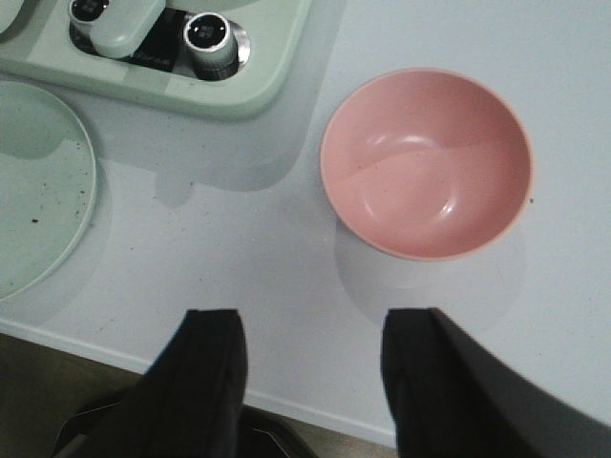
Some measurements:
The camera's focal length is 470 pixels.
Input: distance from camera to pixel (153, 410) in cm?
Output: 7.8 centimeters
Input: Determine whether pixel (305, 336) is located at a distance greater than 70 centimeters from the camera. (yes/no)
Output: no
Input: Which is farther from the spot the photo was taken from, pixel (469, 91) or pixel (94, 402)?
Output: pixel (94, 402)
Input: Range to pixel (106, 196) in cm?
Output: 37.1 centimeters
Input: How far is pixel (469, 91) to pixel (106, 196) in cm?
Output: 28.1 centimeters
